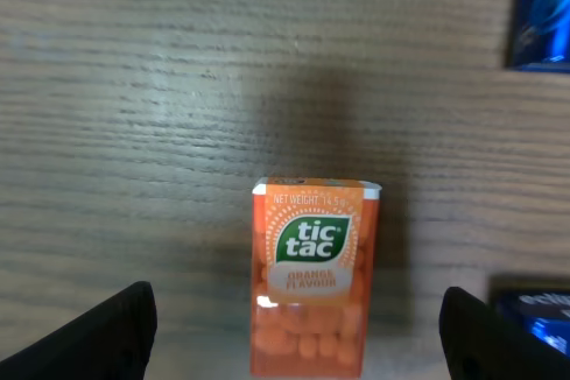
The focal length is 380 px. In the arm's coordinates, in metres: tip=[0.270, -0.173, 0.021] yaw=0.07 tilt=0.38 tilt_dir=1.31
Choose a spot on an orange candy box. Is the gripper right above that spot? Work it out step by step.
Orange candy box: at (314, 240)
Going straight down, the gripper lands at: (287, 286)
Offset right in the picture ≈ 0.007 m
Offset up in the picture ≈ 0.014 m
Picture right, in the arm's axes = (cos(yaw), sin(yaw)) = (cos(0.07), sin(0.07)) = (0.998, 0.070)
Picture up, in the arm's axes = (-sin(yaw), cos(yaw)) = (-0.070, 0.998)
Move = offset right · picture right + offset up · picture up = 0.007 · (0.998, 0.070) + 0.014 · (-0.070, 0.998) = (0.006, 0.014) m
Goal = tip + move = (0.270, -0.173) + (0.006, 0.014) = (0.276, -0.159) m
Length of the move = √(0.006² + 0.014²) = 0.015 m
Lined up (within 0.02 m)? 0.015 < 0.02, so yes
